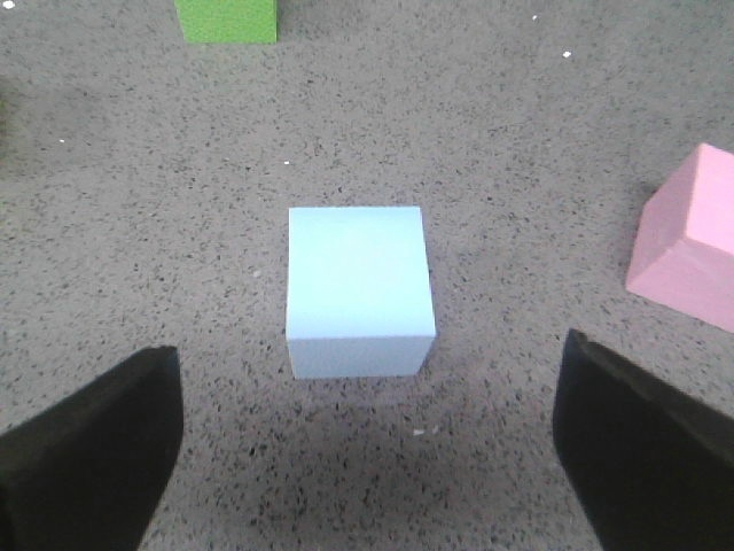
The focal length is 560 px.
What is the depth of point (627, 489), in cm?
8.3
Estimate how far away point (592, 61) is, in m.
0.390
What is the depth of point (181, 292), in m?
0.293
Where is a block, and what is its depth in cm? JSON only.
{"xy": [360, 304], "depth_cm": 23.0}
